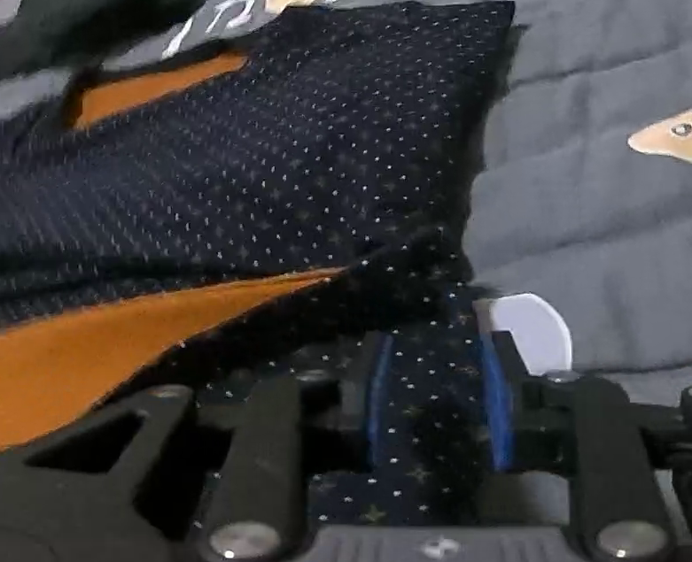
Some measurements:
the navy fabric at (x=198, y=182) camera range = 30.4 centimetres
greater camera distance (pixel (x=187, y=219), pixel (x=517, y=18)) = pixel (x=517, y=18)
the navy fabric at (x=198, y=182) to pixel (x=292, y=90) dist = 7.3 centimetres
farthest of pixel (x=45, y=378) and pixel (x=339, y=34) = pixel (x=339, y=34)
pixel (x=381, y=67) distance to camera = 32.1 centimetres
